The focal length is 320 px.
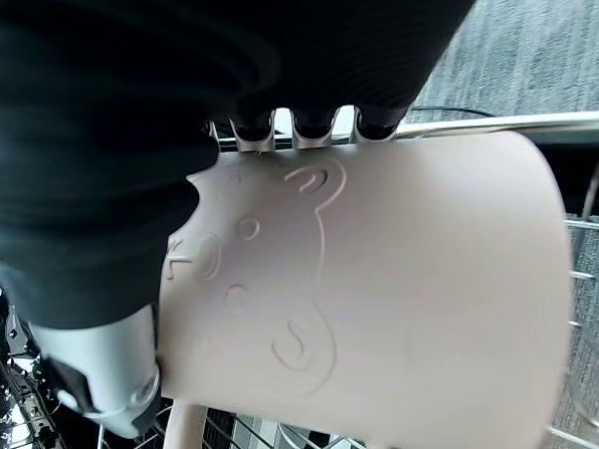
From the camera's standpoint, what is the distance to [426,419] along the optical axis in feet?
0.251

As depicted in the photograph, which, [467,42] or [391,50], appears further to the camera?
[467,42]

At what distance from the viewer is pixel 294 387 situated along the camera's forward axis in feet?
0.262

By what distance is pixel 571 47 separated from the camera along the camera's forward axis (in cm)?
50.3

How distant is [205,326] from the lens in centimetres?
8.7

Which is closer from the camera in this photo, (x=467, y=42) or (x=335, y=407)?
(x=335, y=407)

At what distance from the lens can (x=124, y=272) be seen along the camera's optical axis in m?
0.060

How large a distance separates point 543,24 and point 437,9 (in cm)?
65.4

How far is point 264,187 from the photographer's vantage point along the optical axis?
9.5 cm

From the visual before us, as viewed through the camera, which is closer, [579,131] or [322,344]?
[322,344]

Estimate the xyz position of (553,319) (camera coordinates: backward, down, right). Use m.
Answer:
(-0.071, 0.021, 0.055)

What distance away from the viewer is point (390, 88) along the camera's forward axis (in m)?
0.076

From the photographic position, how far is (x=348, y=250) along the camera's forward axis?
85mm

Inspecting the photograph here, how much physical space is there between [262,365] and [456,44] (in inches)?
27.53

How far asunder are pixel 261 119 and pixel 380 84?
3.3 centimetres

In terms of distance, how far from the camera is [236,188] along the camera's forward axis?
0.320ft

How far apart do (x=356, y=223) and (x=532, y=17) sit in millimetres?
660

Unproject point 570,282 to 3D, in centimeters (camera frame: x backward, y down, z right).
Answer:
(-7.2, 1.3, 5.9)

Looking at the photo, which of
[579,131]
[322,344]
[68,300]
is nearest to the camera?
[68,300]

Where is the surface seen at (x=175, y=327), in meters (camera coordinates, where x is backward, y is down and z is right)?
(-0.089, 0.031, -0.037)

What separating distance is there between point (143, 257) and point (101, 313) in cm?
1.6

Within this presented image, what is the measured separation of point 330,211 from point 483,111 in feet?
1.957

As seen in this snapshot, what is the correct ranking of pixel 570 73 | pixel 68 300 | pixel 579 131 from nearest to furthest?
1. pixel 68 300
2. pixel 579 131
3. pixel 570 73
